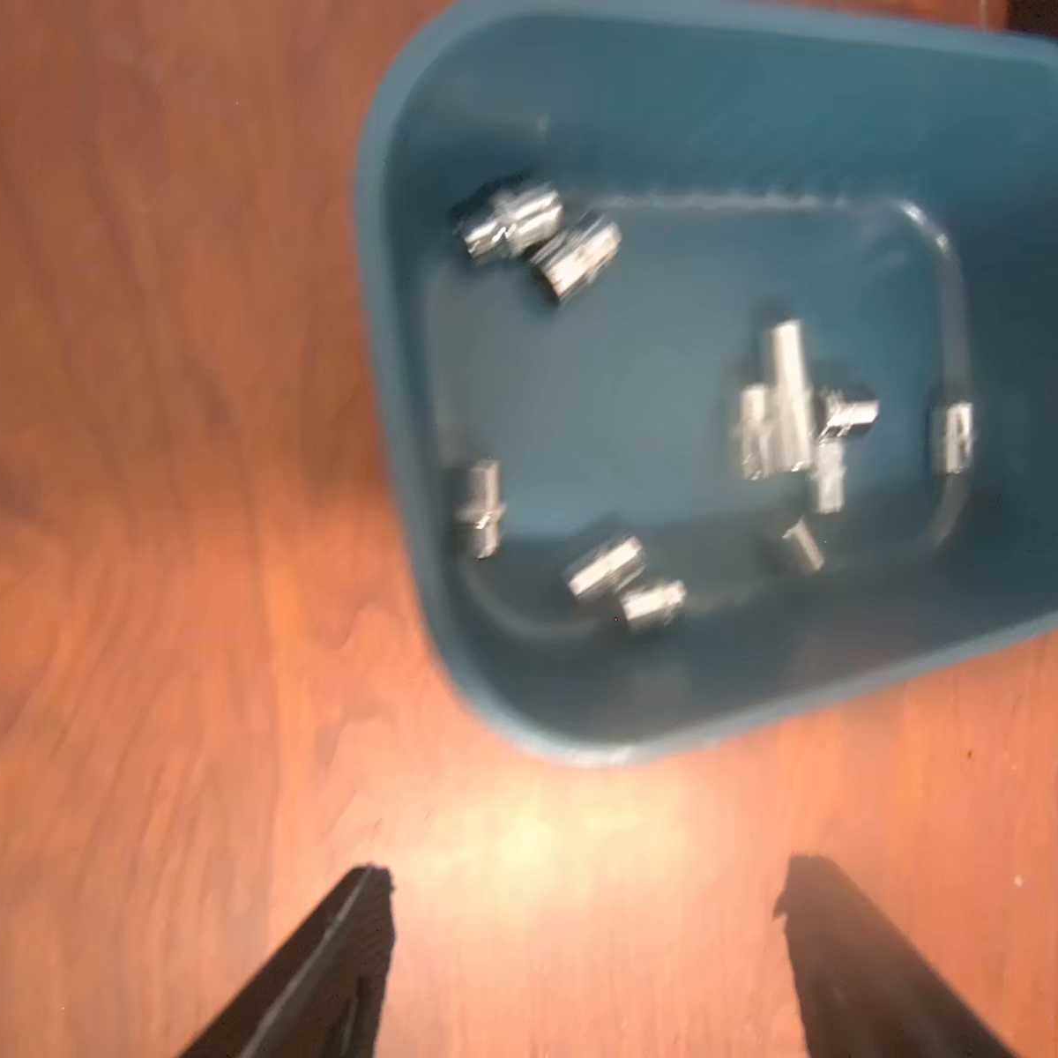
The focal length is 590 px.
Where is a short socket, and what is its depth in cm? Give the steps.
Position in the image: (575, 255)
Opposite edges: (539, 283), (618, 227)
Apparent size = √((618 − 539)² + (283 − 227)²) = 97 px
True size ≈ 3.2 cm
Depth = focal length × true size / apparent size = 590 × 3.2 / 97 = 19.5 cm
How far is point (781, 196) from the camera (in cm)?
22.0
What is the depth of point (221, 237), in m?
0.17
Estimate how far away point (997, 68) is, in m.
0.18
